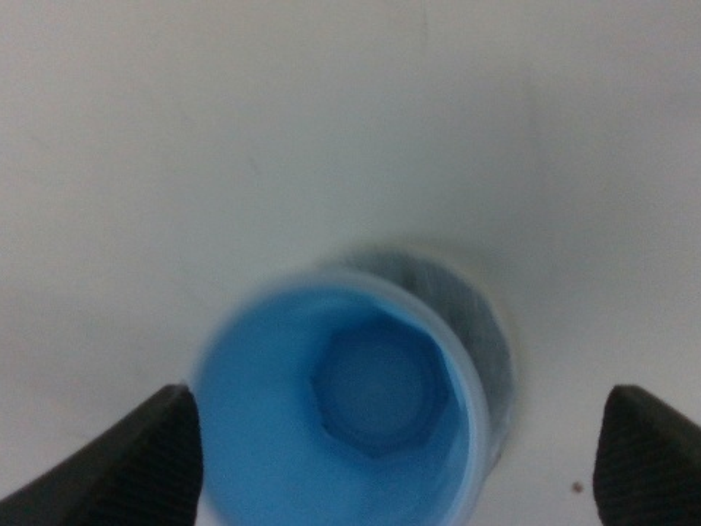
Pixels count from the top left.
How far does the spot at <638, 140> sit from the spot at <114, 132> (centimeters)? Answer: 17.7 centimetres
Tell me how far into the scene the spot at <427, 235> sits, measured from the camera. Give it in centimeters. Answer: 21.7 centimetres
Find the real distance, not the image one, between the spot at <519, 73> and the spot at <149, 471>. Give it in centimeters. Answer: 16.9 centimetres
Checking: how far is the spot at <692, 328> from the spot at <427, 235> (centimeters)? Answer: 8.6 centimetres
distance camera the spot at <638, 140>
Give it in centimeters. Answer: 20.6 centimetres
What's the distance from my viewpoint to the spot at <692, 328> (centimeters)? Answer: 20.4 centimetres
Estimate the camera's range to the spot at <114, 132>. Give it in centimeters. Answer: 23.7 centimetres
